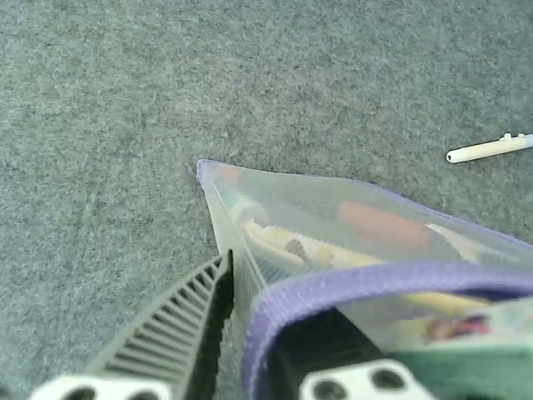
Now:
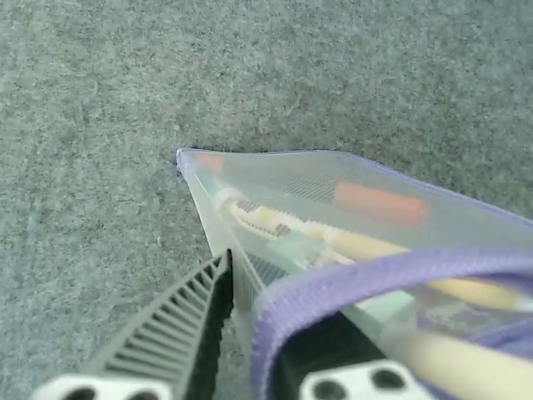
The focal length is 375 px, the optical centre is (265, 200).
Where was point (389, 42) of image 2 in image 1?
[416, 72]
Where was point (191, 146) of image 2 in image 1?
[237, 152]
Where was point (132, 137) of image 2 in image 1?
[184, 141]
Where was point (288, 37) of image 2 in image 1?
[325, 64]
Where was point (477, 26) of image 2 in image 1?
[494, 63]
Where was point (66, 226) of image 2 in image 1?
[117, 219]
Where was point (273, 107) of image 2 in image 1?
[312, 122]
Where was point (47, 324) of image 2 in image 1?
[91, 314]
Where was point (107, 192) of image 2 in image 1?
[158, 190]
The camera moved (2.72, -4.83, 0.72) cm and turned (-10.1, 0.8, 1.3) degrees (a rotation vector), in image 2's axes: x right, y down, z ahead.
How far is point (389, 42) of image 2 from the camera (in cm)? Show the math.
Match in image 1: (416, 72)
Lens distortion: small
With the camera's turn undone = (416, 72) rotated by (10.1, -0.8, -1.3) degrees = (418, -10)
Parallax in y = -10 - 42 = -52 px
Pixels from centre = -10 - 200 = -210 px
Depth = (focal length × move down - pixels from centre × move ahead) / parallax = (375 × (-4.83) - (-210) × 0.72) / (-52) = (-1811.25 - (-151.2)) / (-52) = -1660.05 / (-52) = 31.9 cm
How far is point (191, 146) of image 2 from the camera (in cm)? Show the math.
Match in image 1: (237, 152)
Lens distortion: small
With the camera's turn undone = (237, 152) rotated by (10.1, -0.8, -1.3) degrees = (229, 83)
Parallax in y = 83 - 146 = -63 px
Pixels from centre = 83 - 200 = -117 px
Depth = (focal length × move down - pixels from centre × move ahead) / parallax = (375 × (-4.83) - (-117) × 0.72) / (-63) = (-1811.25 - (-84.24)) / (-63) = -1727.01 / (-63) = 27.4 cm
